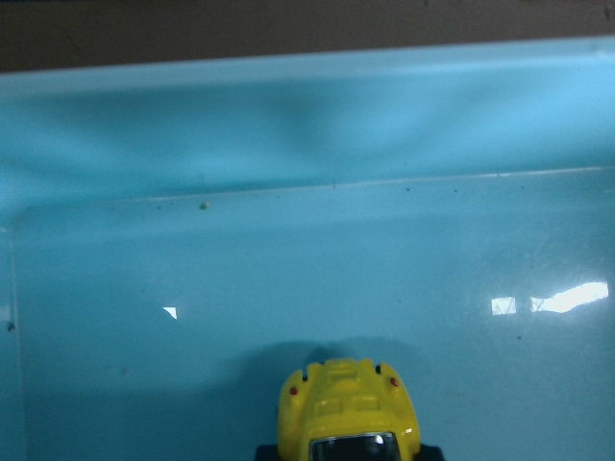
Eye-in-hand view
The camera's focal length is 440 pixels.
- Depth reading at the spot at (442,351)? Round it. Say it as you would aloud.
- Eighteen centimetres.
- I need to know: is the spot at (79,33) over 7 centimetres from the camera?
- Yes.
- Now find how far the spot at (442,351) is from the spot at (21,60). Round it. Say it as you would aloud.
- Twenty-one centimetres.
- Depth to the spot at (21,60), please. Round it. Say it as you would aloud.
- Eighteen centimetres.
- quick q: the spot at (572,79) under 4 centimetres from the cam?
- No.
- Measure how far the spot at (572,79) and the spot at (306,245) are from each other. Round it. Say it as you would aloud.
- Eleven centimetres.
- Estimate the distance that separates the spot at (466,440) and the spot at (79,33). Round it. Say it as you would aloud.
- Twenty-three centimetres.
